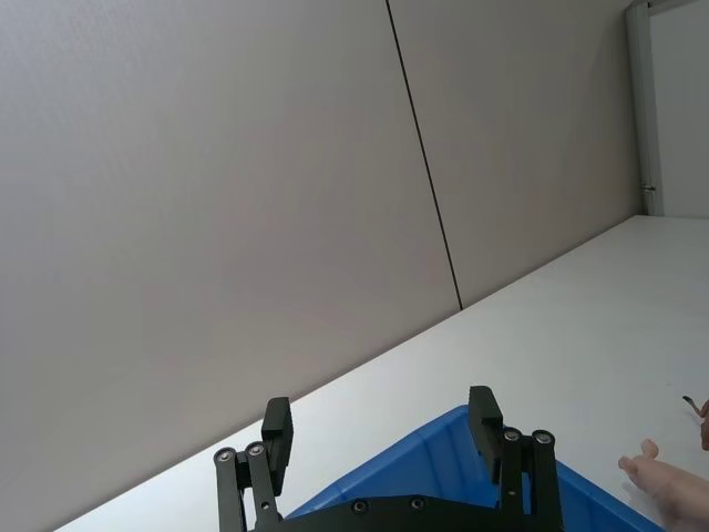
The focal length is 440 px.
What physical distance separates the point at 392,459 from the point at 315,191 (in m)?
0.324

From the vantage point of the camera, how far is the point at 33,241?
0.412 metres

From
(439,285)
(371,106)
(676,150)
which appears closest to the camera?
(371,106)

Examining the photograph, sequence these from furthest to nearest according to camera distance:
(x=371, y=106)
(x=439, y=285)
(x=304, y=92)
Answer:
1. (x=439, y=285)
2. (x=371, y=106)
3. (x=304, y=92)

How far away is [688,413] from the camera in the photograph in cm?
36.8

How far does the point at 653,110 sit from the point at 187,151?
73.5cm

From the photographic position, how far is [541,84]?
0.668m

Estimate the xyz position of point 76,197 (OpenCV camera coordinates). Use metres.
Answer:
(-0.274, -0.060, 0.424)

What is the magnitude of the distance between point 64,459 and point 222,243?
0.272m

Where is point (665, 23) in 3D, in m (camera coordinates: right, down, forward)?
(0.477, -0.363, 0.668)

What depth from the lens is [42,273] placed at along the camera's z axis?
418mm

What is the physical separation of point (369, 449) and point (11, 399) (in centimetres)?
34.9

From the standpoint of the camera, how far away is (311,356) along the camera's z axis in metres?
0.559

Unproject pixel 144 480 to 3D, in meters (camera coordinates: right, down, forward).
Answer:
(-0.236, 0.246, 0.481)

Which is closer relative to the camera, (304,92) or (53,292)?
(53,292)

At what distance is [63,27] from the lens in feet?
1.316

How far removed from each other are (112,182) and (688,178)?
33.11 inches

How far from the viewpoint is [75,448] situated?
17.57 inches

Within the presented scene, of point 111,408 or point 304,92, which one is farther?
point 304,92

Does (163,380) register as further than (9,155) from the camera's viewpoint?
Yes

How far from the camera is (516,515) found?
122mm

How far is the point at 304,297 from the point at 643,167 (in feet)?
2.152

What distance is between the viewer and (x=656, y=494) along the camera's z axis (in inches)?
11.13
